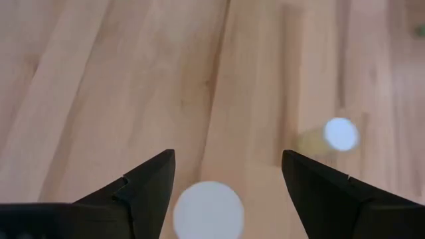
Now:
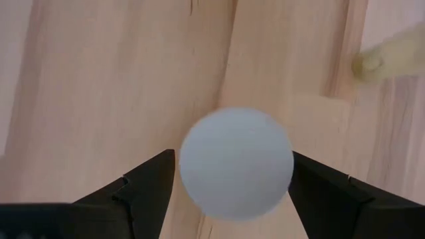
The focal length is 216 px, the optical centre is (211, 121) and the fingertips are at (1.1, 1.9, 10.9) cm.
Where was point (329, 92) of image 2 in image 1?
[277, 162]
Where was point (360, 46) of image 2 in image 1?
[297, 129]
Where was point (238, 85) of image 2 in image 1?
[213, 159]
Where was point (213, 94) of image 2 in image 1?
[195, 167]
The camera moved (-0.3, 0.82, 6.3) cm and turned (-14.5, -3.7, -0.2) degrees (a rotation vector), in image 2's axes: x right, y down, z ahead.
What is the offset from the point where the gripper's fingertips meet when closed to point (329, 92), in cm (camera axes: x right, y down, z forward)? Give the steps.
In image 1: (277, 162)
Lens distortion: small
Corrected for the turn = (277, 162) rotated by (14.5, 3.7, 0.2) degrees = (291, 107)
Parallax in x = 291 - 329 = -38 px
Pixels from centre = 291 - 211 = 80 px
Depth = (focal length × move right - pixels from centre × move ahead) / parallax = (216 × (-0.3) - 80 × 6.3) / (-38) = (-64.8 - 504) / (-38) = -568.8 / (-38) = 15.0 cm
Right of the camera = (x - centre x) × depth / focal length = (329 - 211) × 15.0 / 216 = 8.2 cm
Down from the camera = (y - centre y) × depth / focal length = (92 - 121) × 15.0 / 216 = -2.0 cm
From the fingertips = (right, down, depth) - fingertips = (8.2, -2.0, 15.0) - (1.1, 1.9, 10.9) = (7.1, -3.9, 4.1) cm
Between the fingers? no
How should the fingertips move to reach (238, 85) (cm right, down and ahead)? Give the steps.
In image 1: (213, 159)
Lens distortion: small
Corrected for the turn = (213, 159) rotated by (14.5, 3.7, 0.2) degrees = (227, 104)
Parallax in y = 104 - 85 = 19 px
Pixels from centre = 104 - 121 = -17 px
Depth = (focal length × move down - pixels from centre × move ahead) / parallax = (216 × 0.82 - (-17) × 6.3) / 19 = (177.12 - (-107.1)) / 19 = 284.22 / 19 = 15.0 cm
Right of the camera = (x - centre x) × depth / focal length = (238 - 211) × 15.0 / 216 = 1.9 cm
Down from the camera = (y - centre y) × depth / focal length = (85 - 121) × 15.0 / 216 = -2.5 cm
From the fingertips = (right, down, depth) - fingertips = (1.9, -2.5, 15.0) - (1.1, 1.9, 10.9) = (0.8, -4.4, 4.1) cm
Between the fingers? no
